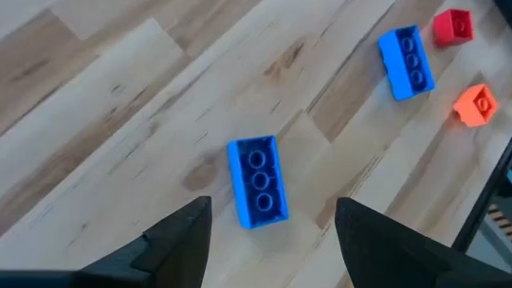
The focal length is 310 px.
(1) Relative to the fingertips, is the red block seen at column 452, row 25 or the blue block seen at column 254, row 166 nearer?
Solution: The blue block
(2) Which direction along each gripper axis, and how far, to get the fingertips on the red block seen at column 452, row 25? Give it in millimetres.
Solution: 201 mm right, then 79 mm up, then 253 mm forward
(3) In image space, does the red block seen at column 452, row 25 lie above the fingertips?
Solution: Yes
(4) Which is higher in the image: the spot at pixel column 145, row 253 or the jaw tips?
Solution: The jaw tips
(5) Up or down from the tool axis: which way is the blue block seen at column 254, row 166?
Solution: Down
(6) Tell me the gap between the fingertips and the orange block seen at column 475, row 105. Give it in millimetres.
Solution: 325 mm
